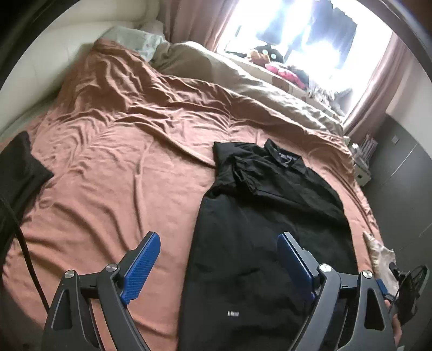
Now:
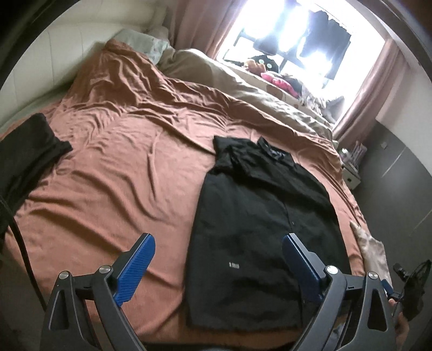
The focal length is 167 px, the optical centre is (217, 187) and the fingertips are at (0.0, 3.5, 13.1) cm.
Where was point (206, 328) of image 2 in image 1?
out of view
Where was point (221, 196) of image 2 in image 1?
[220, 228]
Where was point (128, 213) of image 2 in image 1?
[112, 256]
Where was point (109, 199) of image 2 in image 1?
[91, 240]
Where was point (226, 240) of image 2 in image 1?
[225, 284]
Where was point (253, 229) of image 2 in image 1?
[258, 266]
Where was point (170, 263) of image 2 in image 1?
[162, 312]
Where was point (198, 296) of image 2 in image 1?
[193, 347]
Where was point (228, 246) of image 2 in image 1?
[227, 292]
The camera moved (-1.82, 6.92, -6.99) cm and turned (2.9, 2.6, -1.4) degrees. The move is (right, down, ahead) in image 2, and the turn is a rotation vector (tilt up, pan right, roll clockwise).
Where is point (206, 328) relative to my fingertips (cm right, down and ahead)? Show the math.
In image 1: out of view, so can't triangulate
Depth ≈ 17.3 cm
Right of the camera ≈ -1.5 cm
Down from the camera ≈ 20.1 cm
Offset = (right, down, depth) − fingertips = (-1.5, 20.1, 17.3) − (0.0, 3.5, 13.1) = (-1.5, 16.6, 4.2) cm
Between the fingers? no
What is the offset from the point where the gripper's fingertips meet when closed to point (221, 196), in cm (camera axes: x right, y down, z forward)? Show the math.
In image 1: (220, 228)
Lens distortion: small
With the camera's turn undone = (220, 228) rotated by (-2.9, -2.6, 1.4) degrees = (211, 237)
Parallax in y = 237 − 196 = 41 px
Pixels from centre = 237 − 187 = 50 px
Depth = (focal length × move down − pixels from centre × move ahead) / parallax = (167 × 6.92 − 50 × (-6.99)) / 41 = (1155.64 − (-349.5)) / 41 = 1505.14 / 41 = 36.7 cm
Right of the camera ≈ 0.9 cm
Down from the camera ≈ 2.2 cm
Offset = (right, down, depth) − fingertips = (0.9, 2.2, 36.7) − (0.0, 3.5, 13.1) = (0.9, -1.3, 23.6) cm
Between the fingers? no
